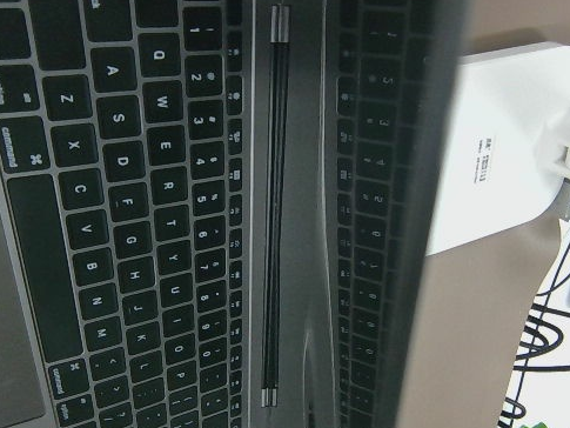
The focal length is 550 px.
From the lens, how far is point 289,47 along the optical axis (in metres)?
0.251

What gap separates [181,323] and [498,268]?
25.0 cm

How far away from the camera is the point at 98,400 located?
0.279 metres

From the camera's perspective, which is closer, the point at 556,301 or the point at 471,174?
the point at 471,174

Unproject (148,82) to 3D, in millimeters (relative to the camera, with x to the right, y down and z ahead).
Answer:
(-56, -54, 227)

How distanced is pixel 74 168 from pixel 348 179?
0.141m

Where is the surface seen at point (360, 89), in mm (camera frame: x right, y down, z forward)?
(38, -62, 277)

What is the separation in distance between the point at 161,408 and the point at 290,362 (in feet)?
0.272

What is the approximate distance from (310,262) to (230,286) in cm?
5.0

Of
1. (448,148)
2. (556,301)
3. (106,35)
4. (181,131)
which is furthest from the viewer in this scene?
(556,301)

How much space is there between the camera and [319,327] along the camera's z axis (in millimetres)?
338

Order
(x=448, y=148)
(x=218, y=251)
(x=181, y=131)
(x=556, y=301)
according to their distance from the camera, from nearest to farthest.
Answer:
(x=181, y=131) → (x=218, y=251) → (x=448, y=148) → (x=556, y=301)

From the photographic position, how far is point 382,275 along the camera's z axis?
1.100 ft

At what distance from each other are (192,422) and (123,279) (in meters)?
0.112

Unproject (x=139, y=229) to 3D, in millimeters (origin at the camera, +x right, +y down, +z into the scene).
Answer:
(-67, 7, 251)

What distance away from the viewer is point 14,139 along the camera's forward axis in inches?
8.31

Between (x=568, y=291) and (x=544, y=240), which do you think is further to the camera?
(x=568, y=291)

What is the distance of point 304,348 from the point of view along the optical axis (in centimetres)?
34.0

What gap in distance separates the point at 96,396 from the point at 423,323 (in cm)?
22.9

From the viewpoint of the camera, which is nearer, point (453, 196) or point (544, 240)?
point (453, 196)

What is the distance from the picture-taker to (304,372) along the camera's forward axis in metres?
0.349

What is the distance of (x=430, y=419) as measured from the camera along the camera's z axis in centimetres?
45.7

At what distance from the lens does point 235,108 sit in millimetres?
250
